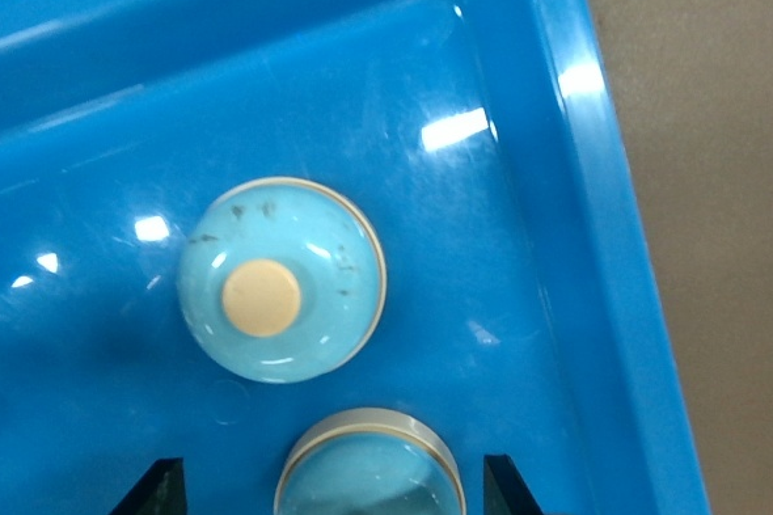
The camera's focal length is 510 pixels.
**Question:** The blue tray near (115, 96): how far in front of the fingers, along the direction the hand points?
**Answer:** 0.016 m.

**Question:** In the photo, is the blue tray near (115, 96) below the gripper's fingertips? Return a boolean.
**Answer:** False.

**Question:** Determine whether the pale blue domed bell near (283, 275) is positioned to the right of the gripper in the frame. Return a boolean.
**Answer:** False

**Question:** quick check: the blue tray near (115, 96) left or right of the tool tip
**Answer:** Left.

